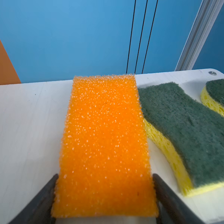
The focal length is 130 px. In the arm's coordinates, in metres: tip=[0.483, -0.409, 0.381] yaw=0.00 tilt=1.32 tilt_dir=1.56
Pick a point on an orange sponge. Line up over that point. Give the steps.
Orange sponge: at (104, 136)
Going straight down, the gripper lands at: (104, 182)
Offset right in the picture ≈ -0.001 m
Offset up in the picture ≈ 0.018 m
Picture right, in the arm's axes = (cos(yaw), sin(yaw)) = (cos(0.00), sin(0.00)) = (1.000, 0.000)
Picture up, in the arm's axes = (-sin(yaw), cos(yaw)) = (0.000, 1.000)
Move = offset right × picture right + offset up × picture up = -0.001 × (1.000, 0.000) + 0.018 × (0.000, 1.000) = (-0.001, 0.018) m
Goal = tip + move = (0.483, -0.409) + (-0.001, 0.018) = (0.482, -0.391) m
Distance to move = √((-0.001)² + 0.018²) = 0.018 m
Lined up to begin with (within 0.02 m)? 0.018 < 0.02, so yes
